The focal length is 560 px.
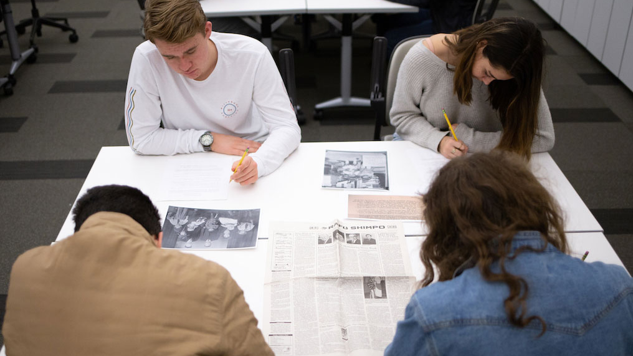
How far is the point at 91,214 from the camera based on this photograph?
38.2 inches

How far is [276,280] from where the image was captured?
50.9 inches

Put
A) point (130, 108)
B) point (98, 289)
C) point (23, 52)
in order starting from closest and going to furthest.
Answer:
point (98, 289), point (130, 108), point (23, 52)

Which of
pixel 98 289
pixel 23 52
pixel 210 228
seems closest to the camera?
pixel 98 289

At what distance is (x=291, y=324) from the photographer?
3.91 ft

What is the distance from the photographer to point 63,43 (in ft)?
15.1

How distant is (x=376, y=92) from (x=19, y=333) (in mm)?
1996

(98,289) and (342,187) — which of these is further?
(342,187)

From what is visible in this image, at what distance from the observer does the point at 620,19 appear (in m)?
3.78

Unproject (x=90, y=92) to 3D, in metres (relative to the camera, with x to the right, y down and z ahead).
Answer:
(-1.57, -0.59, 3.83)

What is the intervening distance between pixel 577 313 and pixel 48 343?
824mm

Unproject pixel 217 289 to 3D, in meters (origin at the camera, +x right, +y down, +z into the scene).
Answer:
(-0.16, 0.18, 0.89)

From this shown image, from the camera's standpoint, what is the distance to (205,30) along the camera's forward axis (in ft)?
5.59

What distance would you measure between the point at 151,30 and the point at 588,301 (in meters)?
1.28

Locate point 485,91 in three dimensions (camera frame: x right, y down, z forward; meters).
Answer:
(0.56, -0.28, 1.87)

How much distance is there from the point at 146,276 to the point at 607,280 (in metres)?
0.74

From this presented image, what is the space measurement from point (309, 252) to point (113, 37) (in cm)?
400

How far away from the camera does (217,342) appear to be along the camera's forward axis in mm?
872

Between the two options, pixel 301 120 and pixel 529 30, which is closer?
pixel 529 30

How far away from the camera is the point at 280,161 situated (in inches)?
67.7

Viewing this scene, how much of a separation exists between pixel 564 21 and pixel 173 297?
4.63 metres

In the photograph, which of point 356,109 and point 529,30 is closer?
point 529,30

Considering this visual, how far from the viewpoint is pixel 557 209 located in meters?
0.99
